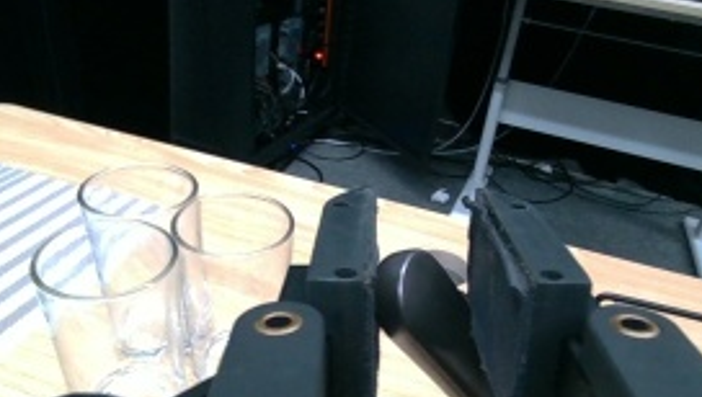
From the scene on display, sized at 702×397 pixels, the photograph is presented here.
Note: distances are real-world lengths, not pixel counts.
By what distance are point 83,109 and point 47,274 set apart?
145.1cm

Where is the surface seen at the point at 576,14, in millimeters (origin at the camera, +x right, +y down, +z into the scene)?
(701, -571, 1722)

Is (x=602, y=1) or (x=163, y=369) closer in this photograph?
(x=163, y=369)

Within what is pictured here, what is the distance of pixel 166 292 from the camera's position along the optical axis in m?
0.257

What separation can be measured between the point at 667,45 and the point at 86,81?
1.663 metres

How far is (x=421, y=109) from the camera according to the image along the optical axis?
67.93 inches

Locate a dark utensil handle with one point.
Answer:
[440,323]

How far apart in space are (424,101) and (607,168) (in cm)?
83.3

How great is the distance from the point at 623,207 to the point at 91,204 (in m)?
1.920

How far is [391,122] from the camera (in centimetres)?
188.1

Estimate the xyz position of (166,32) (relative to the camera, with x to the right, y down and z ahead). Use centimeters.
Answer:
(-45.2, -40.9, 141.6)

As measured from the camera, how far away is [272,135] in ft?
6.064

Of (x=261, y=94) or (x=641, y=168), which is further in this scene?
(x=641, y=168)

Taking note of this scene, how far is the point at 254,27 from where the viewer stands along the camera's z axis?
152.1cm

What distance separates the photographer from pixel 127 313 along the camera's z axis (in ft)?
0.807

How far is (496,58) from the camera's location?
6.255ft

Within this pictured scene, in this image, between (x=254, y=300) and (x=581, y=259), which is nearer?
(x=254, y=300)

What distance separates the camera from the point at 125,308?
0.243m
